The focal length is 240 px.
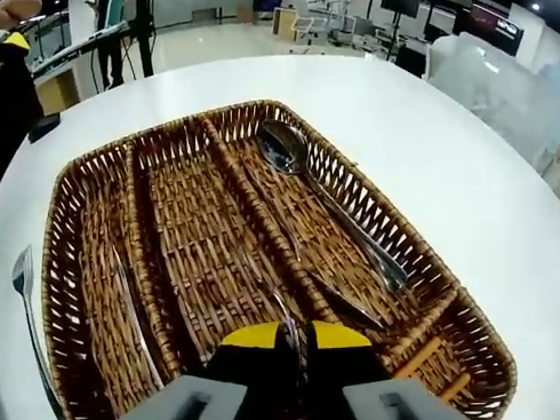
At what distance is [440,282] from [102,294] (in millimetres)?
246

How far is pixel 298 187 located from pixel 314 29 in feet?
13.866

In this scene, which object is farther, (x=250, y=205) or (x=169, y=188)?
(x=169, y=188)

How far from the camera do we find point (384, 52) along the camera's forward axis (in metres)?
3.549

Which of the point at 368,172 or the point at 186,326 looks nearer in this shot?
the point at 186,326

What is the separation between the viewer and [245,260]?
0.173m

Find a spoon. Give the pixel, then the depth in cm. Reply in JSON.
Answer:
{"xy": [326, 193], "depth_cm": 20.2}

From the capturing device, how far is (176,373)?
87 mm

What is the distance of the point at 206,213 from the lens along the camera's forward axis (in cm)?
19.9

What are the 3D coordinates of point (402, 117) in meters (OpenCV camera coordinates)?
(0.222, -0.171, 0.376)

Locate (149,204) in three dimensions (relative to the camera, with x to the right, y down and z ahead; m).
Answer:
(-0.122, -0.006, 0.201)

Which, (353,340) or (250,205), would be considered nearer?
(353,340)

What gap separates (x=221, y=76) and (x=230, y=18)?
6099mm

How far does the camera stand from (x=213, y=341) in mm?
133

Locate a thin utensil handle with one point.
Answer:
[290,323]

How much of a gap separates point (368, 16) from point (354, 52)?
123.9cm

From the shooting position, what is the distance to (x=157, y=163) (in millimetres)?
232

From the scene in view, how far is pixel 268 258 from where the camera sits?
0.174 m

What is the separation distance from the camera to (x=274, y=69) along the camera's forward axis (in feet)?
1.582
